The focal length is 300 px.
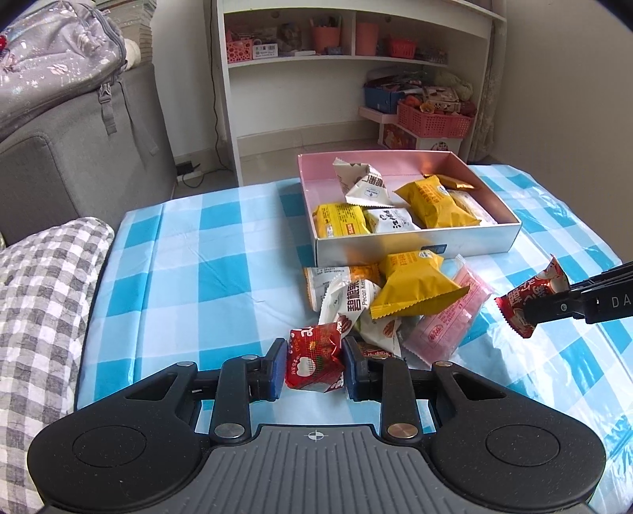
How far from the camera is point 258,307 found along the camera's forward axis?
0.27 m

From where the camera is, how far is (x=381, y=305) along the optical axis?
0.21 metres

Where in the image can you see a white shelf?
[336, 59]

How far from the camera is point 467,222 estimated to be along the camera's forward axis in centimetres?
31.3

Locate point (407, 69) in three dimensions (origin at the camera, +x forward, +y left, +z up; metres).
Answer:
(1.078, -0.415, 0.937)

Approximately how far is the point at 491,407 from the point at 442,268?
0.26 metres

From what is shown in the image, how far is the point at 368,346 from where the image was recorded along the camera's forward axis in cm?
22.6

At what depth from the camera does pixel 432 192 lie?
1.072 feet

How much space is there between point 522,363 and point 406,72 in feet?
4.30

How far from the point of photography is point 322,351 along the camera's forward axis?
141 millimetres

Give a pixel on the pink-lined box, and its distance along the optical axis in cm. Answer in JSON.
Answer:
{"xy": [415, 247], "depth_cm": 29.2}

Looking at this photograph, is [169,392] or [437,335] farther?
[437,335]

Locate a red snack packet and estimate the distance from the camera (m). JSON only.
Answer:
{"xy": [315, 356], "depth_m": 0.140}

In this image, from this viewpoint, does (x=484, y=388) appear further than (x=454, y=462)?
Yes

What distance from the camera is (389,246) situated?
288mm

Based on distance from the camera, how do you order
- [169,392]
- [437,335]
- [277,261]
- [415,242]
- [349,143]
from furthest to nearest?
[349,143]
[277,261]
[415,242]
[437,335]
[169,392]

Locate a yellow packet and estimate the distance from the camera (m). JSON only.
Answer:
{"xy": [415, 289], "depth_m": 0.209}

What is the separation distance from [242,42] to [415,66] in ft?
2.60

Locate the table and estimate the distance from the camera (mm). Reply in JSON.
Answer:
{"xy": [198, 257], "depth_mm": 318}

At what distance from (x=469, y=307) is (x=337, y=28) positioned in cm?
115.1

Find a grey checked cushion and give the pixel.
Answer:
(40, 316)

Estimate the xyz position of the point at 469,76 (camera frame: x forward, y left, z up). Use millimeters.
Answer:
(907, -634, 821)

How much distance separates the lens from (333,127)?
1.28 metres
